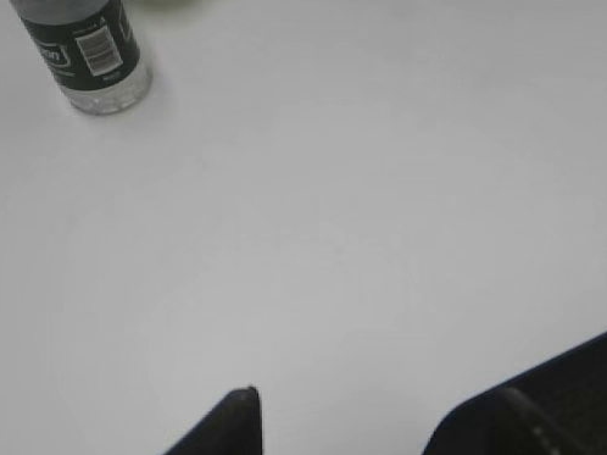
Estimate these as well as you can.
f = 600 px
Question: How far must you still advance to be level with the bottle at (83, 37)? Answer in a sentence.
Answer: Projected onto the approach axis, the distance from the fingertips to the bottle at (83, 37) comes to 28.1 centimetres.

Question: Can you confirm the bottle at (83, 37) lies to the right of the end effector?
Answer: No.

